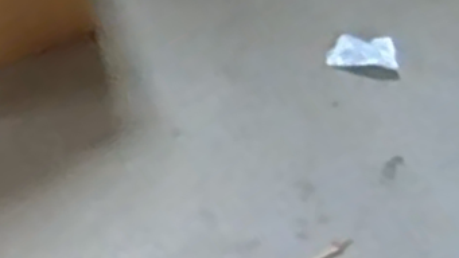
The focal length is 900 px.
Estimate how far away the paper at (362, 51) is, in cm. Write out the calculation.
Edges: (326, 54), (396, 57)
Physical size: about 9.1 cm
Apparent size = sqrt((396 - 326)^2 + (57 - 54)^2) = 70 px
Depth = focal length * physical size / apparent size = 900 * 9.1 / 70 = 117.0 cm
